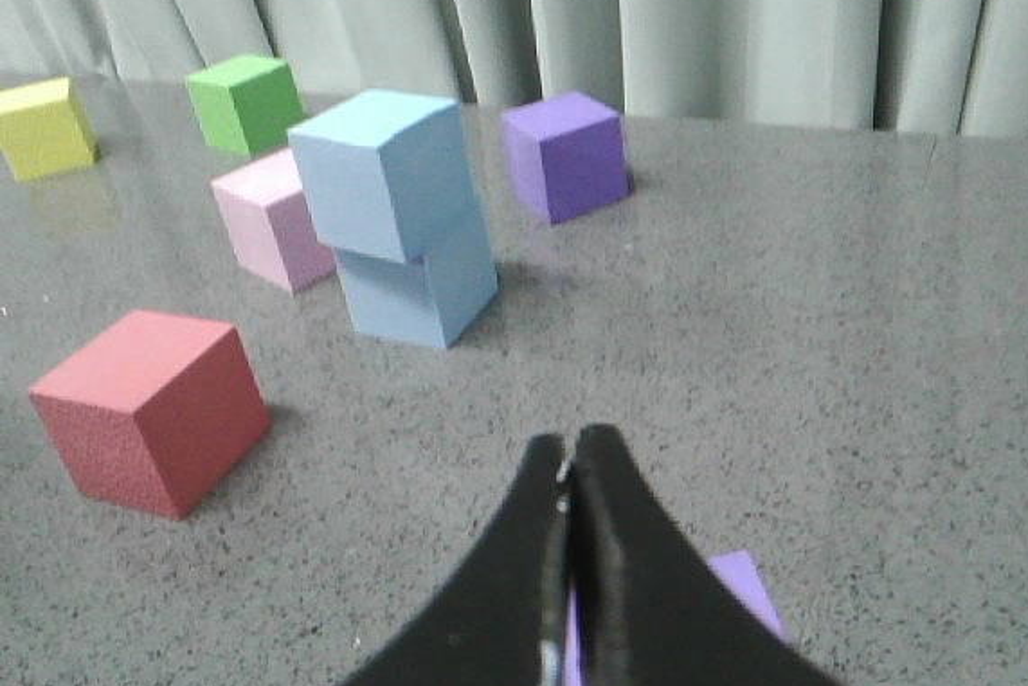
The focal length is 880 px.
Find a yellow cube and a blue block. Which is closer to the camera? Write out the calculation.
Yellow cube: pixel (45, 132), depth ≈ 73.5 cm
Blue block: pixel (382, 159), depth ≈ 40.3 cm
Compare the depths: 40.3 < 73.5
Answer: blue block
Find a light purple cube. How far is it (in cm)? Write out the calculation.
Position in the image: (566, 139)
Endpoints: (555, 97), (579, 215)
Size in pixels = √((579 − 555)² + (215 − 97)²) = 120 px
Real size ≈ 8.3 cm
Depth = focal length × real size / size in pixels = 880 × 8.3 / 120 = 60.9 cm
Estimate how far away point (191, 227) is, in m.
0.633
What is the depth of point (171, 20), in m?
0.896
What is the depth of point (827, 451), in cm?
37.6
